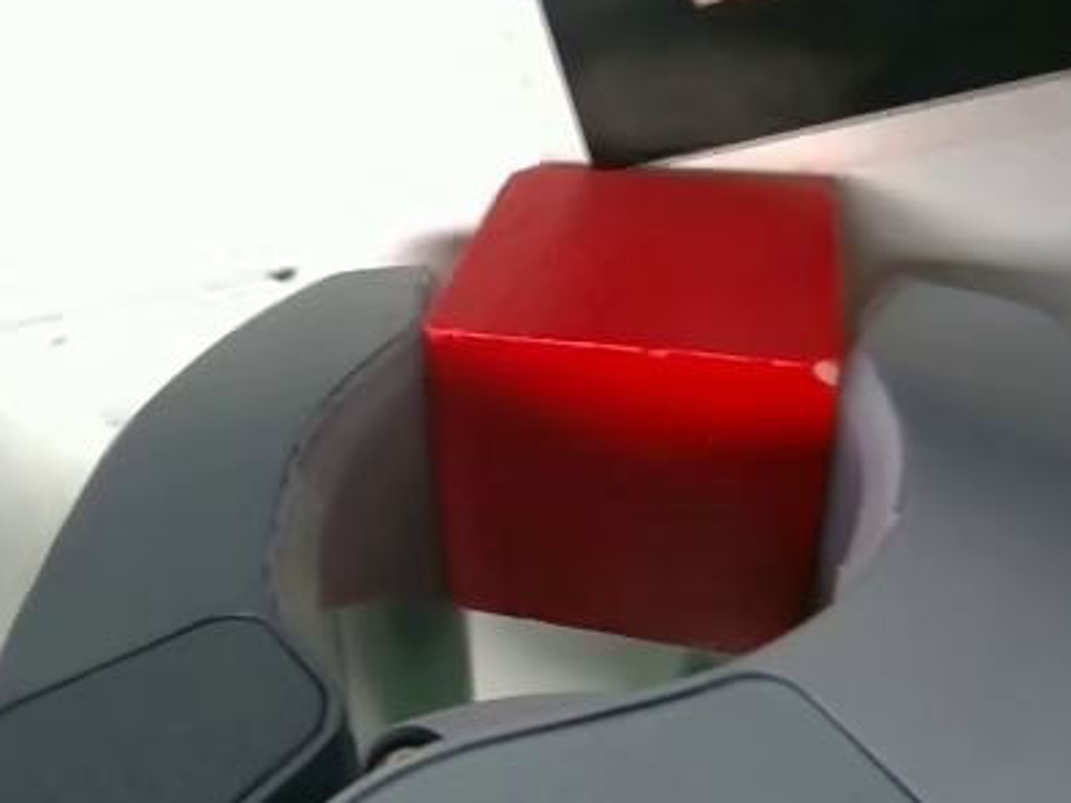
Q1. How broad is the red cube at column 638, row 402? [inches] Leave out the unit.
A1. 1.6

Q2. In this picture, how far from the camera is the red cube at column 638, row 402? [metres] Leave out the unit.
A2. 0.107

